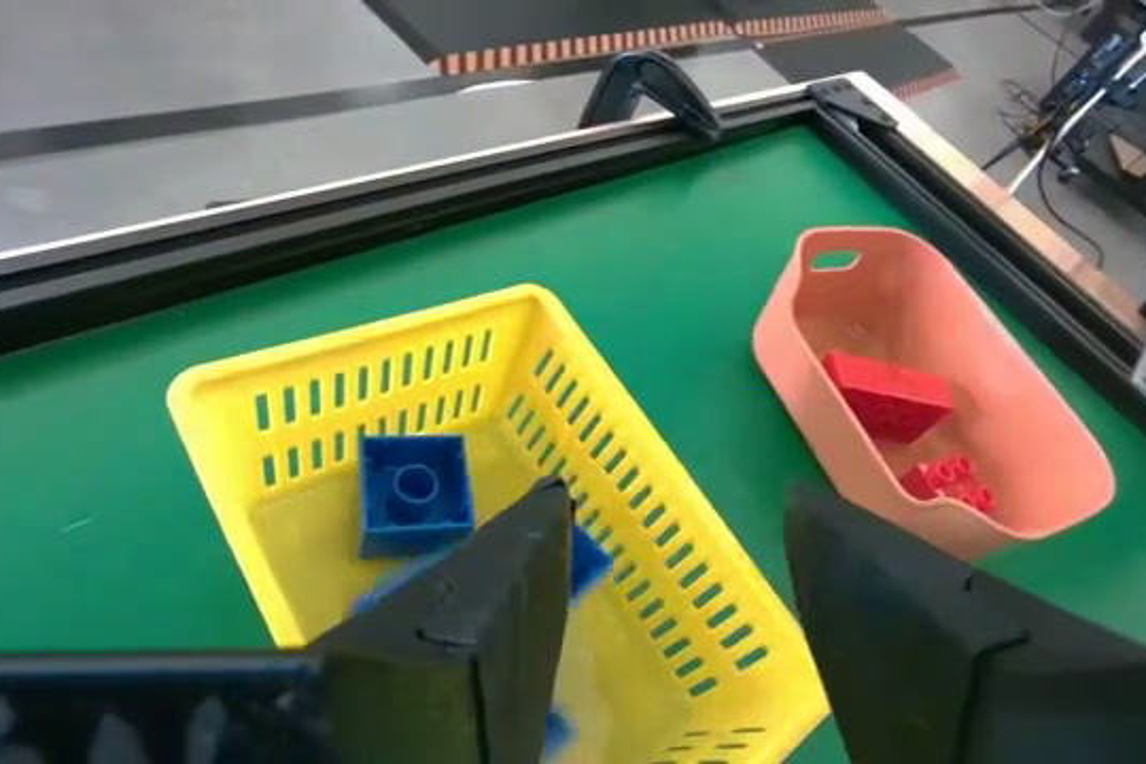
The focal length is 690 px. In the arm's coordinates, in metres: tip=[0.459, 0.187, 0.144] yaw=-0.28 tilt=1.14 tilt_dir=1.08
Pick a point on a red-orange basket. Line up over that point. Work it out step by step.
Red-orange basket: at (1006, 404)
Where the gripper would land: (473, 740)
Gap right in the image ≈ 0.221 m
Gap up in the image ≈ 0.156 m
Image right, in the arm's axes = (cos(yaw), sin(yaw)) = (cos(-0.28), sin(-0.28)) = (0.961, -0.276)
Image up, in the arm's axes = (-sin(yaw), cos(yaw)) = (0.276, 0.961)
Move = gap right * image right + gap up * image up = 0.221 * (0.961, -0.276) + 0.156 * (0.276, 0.961) = (0.255, 0.089) m
New position = tip + move = (0.459, 0.187) + (0.255, 0.089) = (0.714, 0.276) m
Length of the move = sqrt(0.255^2 + 0.089^2) = 0.270 m
Lined up to begin with (within 0.02 m)? 0.270 >= 0.02, so no
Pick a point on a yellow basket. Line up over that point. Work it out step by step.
Yellow basket: at (465, 363)
Where the gripper would land: (473, 740)
Gap right in the image ≈ -0.029 m
Gap up in the image ≈ 0.102 m
Image right, in the arm's axes = (cos(yaw), sin(yaw)) = (cos(-0.28), sin(-0.28)) = (0.961, -0.276)
Image up, in the arm's axes = (-sin(yaw), cos(yaw)) = (0.276, 0.961)
Move = gap right * image right + gap up * image up = -0.029 * (0.961, -0.276) + 0.102 * (0.276, 0.961) = (0.000, 0.106) m
New position = tip + move = (0.459, 0.187) + (0.000, 0.106) = (0.459, 0.293) m
Length of the move = sqrt(0.000^2 + 0.106^2) = 0.106 m
Lined up to begin with (within 0.02 m)? 0.106 >= 0.02, so no
